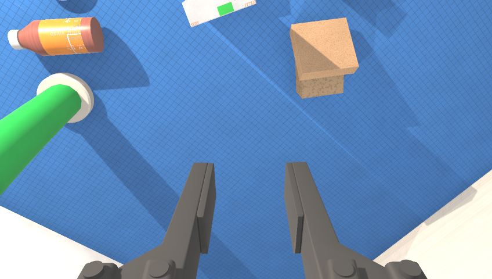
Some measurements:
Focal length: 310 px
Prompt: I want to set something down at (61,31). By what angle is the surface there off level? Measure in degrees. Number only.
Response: 24

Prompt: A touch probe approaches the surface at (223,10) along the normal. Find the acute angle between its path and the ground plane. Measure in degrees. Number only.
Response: 90

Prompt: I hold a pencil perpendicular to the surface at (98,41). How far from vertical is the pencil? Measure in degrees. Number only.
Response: 90

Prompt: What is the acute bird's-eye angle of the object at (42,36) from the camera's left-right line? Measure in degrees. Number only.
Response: 3

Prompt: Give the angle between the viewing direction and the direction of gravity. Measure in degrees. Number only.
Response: 27

